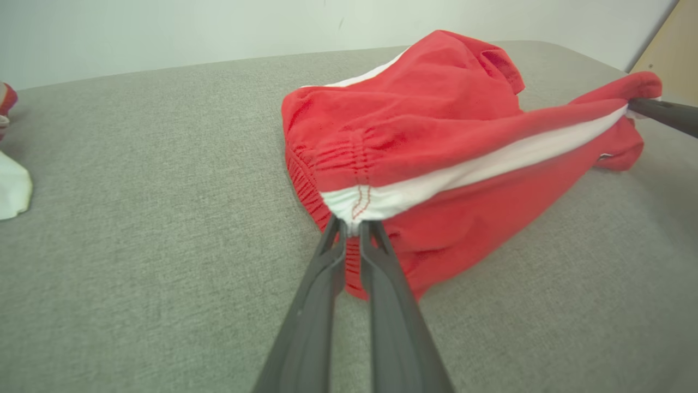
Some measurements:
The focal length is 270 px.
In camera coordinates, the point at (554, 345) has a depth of 5.6 inches.
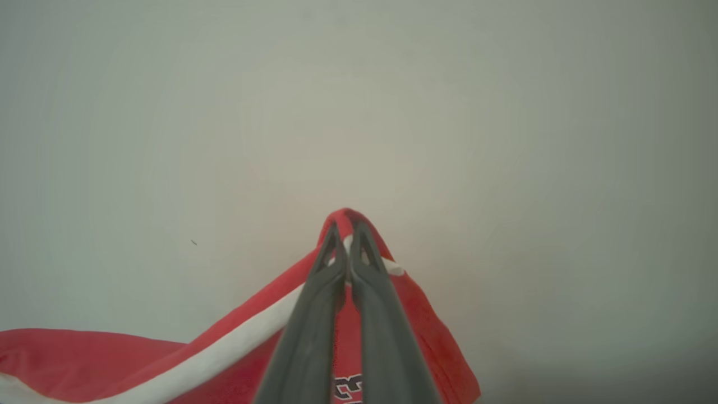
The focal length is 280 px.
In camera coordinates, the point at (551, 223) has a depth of 8.7 inches.
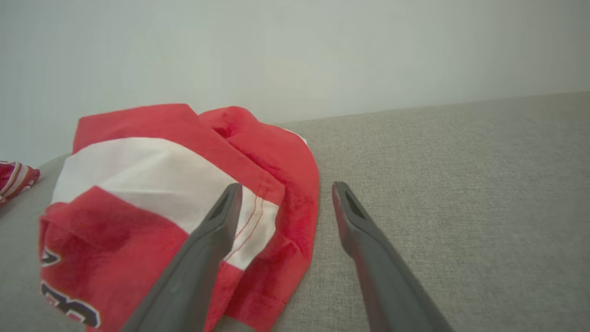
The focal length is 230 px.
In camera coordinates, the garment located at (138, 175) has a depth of 4.0 inches.
